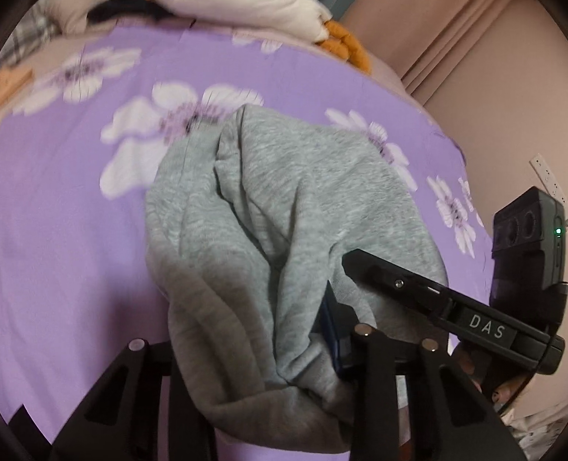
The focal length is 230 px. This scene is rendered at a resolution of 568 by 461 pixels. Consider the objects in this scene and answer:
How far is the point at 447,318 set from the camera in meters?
0.08

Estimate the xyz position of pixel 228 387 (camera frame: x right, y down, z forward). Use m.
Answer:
(-0.019, 0.053, 0.061)

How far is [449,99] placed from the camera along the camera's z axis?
109.8 cm

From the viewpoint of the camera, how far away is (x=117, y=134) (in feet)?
0.58

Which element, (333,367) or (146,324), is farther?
(146,324)

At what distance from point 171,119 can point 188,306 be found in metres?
0.24

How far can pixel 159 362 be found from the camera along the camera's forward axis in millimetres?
64

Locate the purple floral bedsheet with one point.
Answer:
(64, 218)

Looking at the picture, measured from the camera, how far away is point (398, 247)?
140mm

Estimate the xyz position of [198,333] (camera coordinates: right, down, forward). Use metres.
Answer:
(-0.031, 0.037, 0.072)

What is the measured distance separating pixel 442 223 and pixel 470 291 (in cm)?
16.1

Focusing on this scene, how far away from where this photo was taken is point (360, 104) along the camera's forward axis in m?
0.51

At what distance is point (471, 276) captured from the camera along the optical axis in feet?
1.21

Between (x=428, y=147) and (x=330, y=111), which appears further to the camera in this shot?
(x=428, y=147)

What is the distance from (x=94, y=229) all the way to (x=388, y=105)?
0.70 meters

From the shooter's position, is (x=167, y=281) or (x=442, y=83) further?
(x=442, y=83)

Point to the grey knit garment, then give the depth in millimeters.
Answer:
(286, 225), 117 millimeters

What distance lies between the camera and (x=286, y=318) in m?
0.09

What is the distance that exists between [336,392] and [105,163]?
0.804ft
